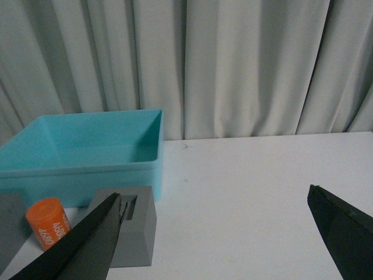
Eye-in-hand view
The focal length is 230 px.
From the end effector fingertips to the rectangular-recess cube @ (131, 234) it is 9.4 inches.
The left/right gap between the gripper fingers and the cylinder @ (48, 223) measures 8.2 inches left.
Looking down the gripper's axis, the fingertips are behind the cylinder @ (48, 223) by 6.0 inches.
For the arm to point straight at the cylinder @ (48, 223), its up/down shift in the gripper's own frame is 7.7 inches down.
